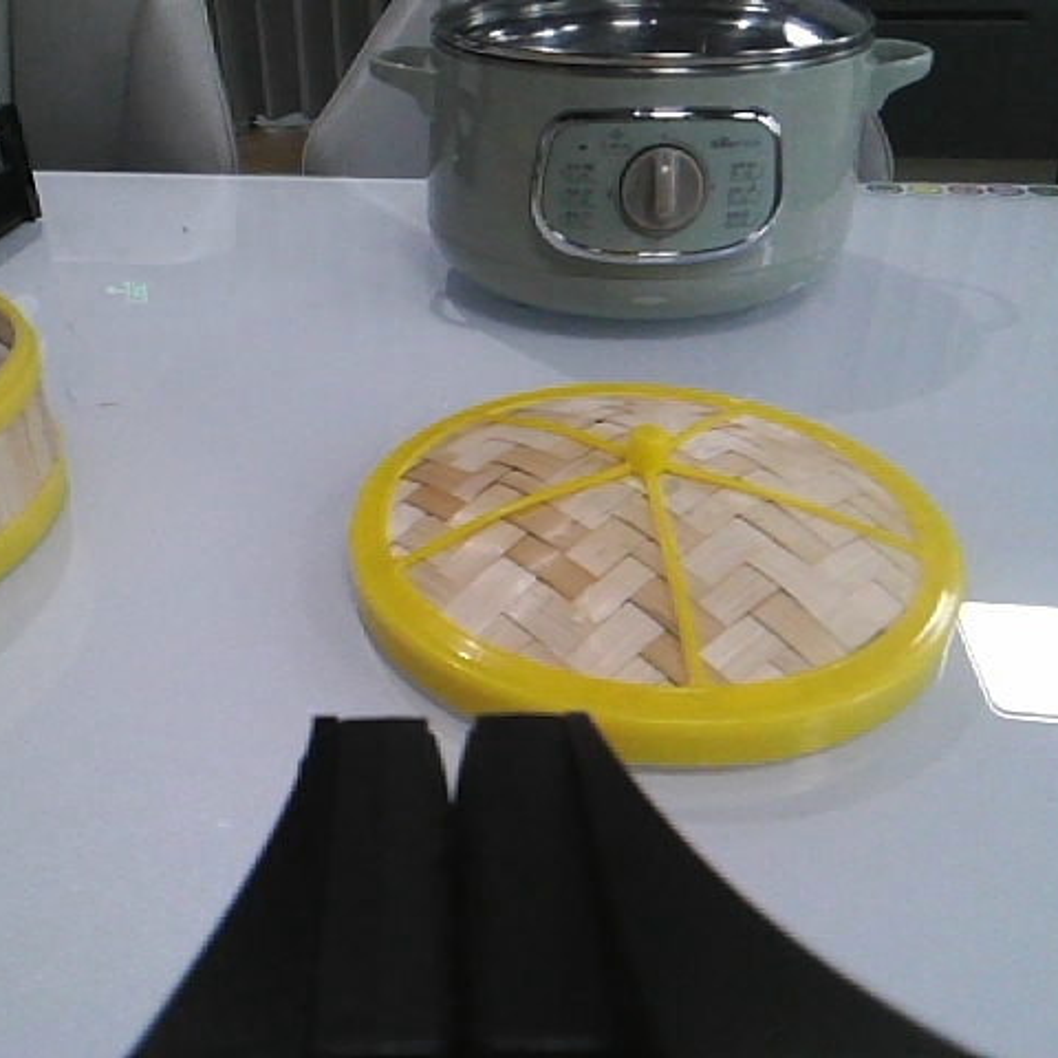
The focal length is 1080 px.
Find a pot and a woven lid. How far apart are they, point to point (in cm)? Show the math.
Pot: at (646, 155), depth ≈ 52.1 cm
Woven lid: at (691, 567), depth ≈ 35.8 cm
Gap across the image ≈ 18.8 cm
Depth gap = 52.1 - 35.8 = 16.3 cm
Distance = √(gap across the image² + depth gap²) = √(18.8² + 16.3²) = 24.9 cm
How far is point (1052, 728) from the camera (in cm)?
34.0
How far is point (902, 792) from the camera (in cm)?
32.0
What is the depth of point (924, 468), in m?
0.472
